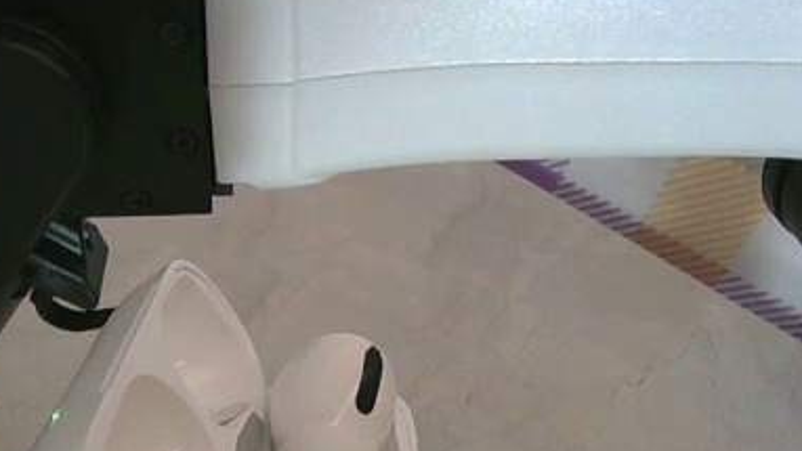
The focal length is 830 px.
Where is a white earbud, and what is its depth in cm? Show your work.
Pixel: (330, 403)
Edge pixels: (269, 416), (393, 416)
Apparent size = 393 - 269 = 124 px
Physical size ≈ 1.5 cm
Depth = focal length * physical size / apparent size = 830 * 1.5 / 124 = 10.0 cm
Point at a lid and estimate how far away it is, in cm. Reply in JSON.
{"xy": [173, 382], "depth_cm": 8.3}
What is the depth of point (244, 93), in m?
0.16
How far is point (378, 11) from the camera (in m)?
0.16
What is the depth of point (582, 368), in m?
0.55
